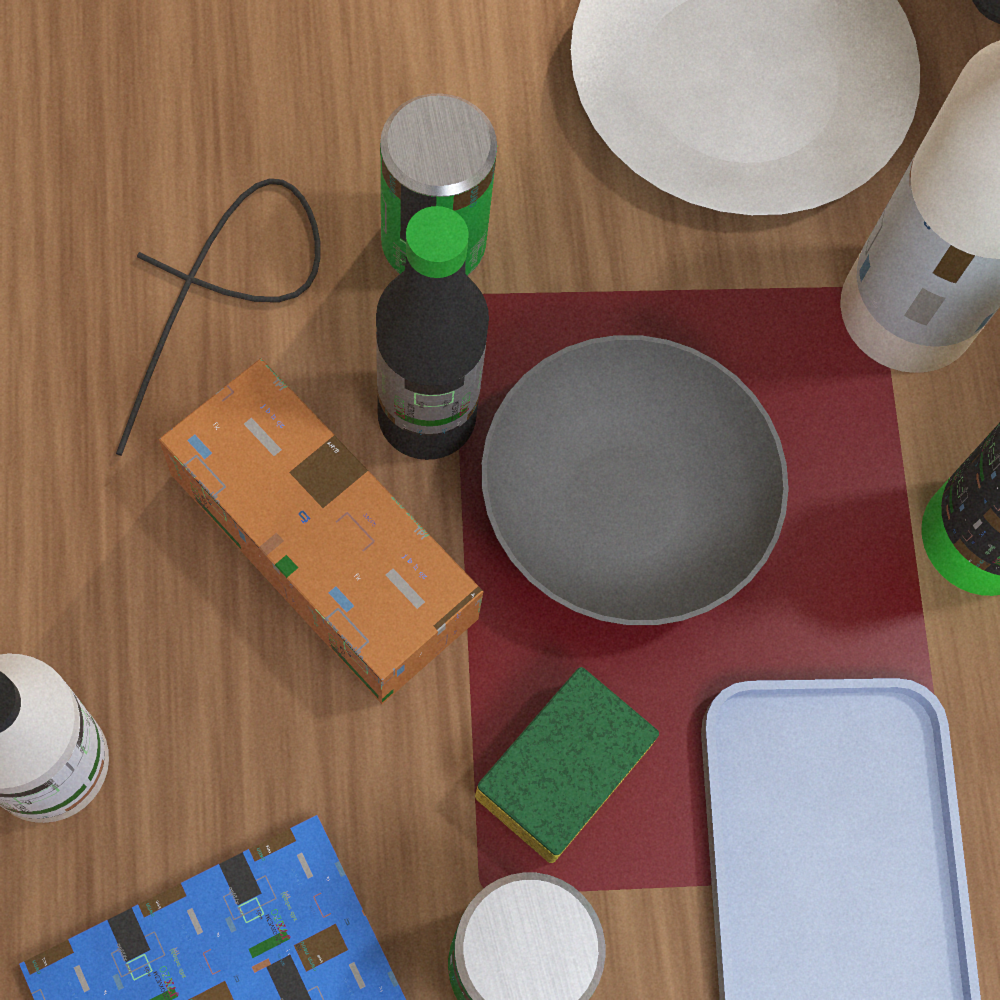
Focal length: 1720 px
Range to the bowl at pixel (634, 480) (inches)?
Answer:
40.8 inches
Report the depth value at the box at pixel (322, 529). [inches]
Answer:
37.6 inches
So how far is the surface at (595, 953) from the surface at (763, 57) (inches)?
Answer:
23.9 inches
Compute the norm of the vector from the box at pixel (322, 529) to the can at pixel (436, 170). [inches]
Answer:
8.3 inches
